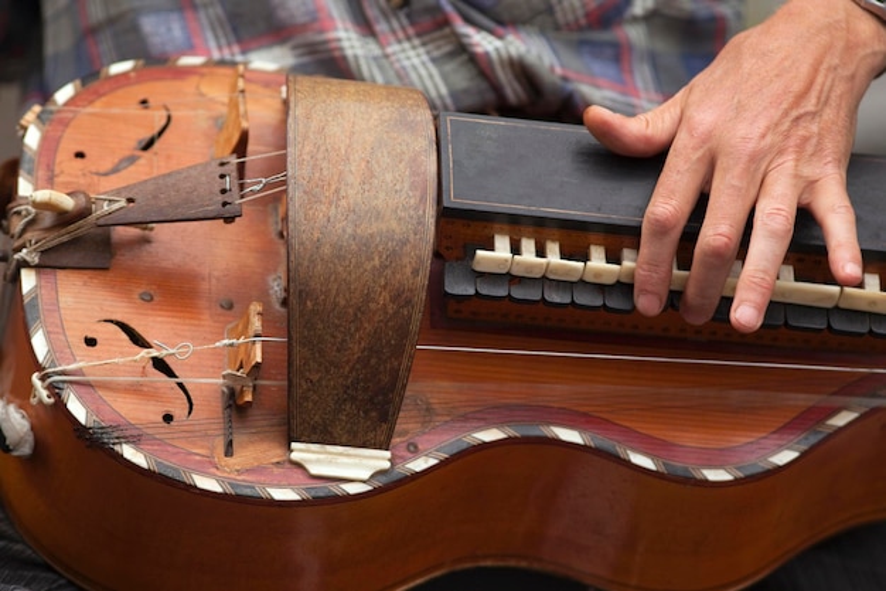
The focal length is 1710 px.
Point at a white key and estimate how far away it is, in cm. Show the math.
Pixel: (804, 291)
Edges: (776, 284), (838, 299)
Apparent size = √((838 − 776)² + (299 − 284)²) = 64 px
Actual size ≈ 3.0 cm
Depth = focal length × actual size / apparent size = 1710 × 3.0 / 64 = 80.2 cm
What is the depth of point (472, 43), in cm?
97.8
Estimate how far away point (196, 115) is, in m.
0.88
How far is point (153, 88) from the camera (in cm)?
88.9
